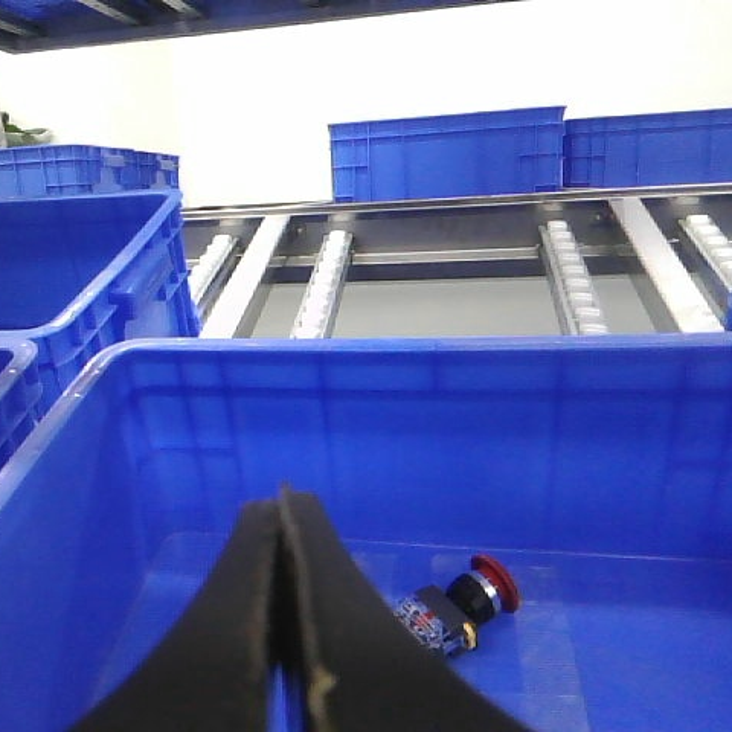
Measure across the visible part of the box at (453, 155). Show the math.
Physical size: about 42.4 cm
Endpoints: (333, 163), (562, 148)
Size in pixels = sqrt((562 - 333)^2 + (163 - 148)^2) = 229 px
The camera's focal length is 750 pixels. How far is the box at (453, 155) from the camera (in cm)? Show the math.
Depth = focal length * physical size / size in pixels = 750 * 42.4 / 229 = 138.9 cm
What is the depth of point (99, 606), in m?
0.458
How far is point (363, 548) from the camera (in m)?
0.525
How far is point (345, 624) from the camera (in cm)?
7.8
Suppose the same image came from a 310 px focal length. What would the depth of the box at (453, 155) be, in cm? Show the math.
Depth = focal length * physical size / size in pixels = 310 * 42.4 / 229 = 57.4 cm
